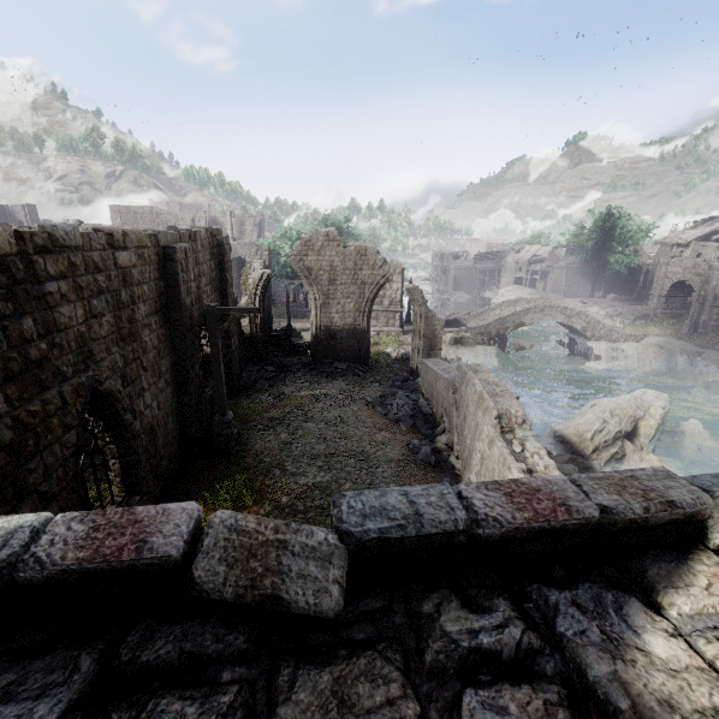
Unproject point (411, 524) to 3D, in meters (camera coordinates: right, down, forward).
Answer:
(0.21, 0.65, 1.52)

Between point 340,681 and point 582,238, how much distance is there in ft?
227

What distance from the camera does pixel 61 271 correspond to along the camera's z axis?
641 centimetres

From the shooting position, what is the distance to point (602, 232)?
54.1 metres

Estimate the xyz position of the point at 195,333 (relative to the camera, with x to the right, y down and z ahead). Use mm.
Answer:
(-5173, -814, 12137)

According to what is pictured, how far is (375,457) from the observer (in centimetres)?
1222

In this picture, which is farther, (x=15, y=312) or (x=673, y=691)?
(x=15, y=312)

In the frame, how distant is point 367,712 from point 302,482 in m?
10.1

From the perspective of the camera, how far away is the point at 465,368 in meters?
12.1

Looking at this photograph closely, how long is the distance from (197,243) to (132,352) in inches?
235

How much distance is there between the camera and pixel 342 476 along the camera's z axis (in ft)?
36.5

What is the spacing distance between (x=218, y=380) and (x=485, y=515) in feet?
37.6

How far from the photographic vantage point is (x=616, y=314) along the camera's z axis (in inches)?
1762

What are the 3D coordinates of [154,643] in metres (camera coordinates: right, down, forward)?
(-0.71, 0.98, 1.33)

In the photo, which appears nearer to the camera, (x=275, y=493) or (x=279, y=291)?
(x=275, y=493)

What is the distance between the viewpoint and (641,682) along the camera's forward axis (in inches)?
48.8

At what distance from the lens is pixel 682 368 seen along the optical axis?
1194 inches

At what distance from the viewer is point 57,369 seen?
6329 mm

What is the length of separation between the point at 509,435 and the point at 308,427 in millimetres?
8063

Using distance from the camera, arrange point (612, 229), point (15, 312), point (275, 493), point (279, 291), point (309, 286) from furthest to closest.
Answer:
1. point (279, 291)
2. point (612, 229)
3. point (309, 286)
4. point (275, 493)
5. point (15, 312)

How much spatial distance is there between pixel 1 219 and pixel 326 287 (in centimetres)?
6421

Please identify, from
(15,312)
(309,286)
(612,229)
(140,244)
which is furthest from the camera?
(612,229)

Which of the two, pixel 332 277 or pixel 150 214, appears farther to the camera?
pixel 150 214
